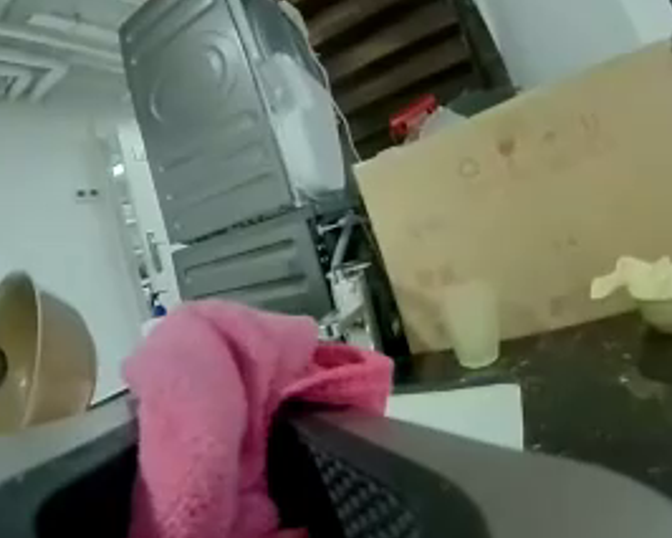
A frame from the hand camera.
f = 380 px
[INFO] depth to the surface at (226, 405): 0.090 m.
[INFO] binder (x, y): Not in view.
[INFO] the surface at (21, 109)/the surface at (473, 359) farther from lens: The surface at (21, 109).
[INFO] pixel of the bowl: (41, 352)
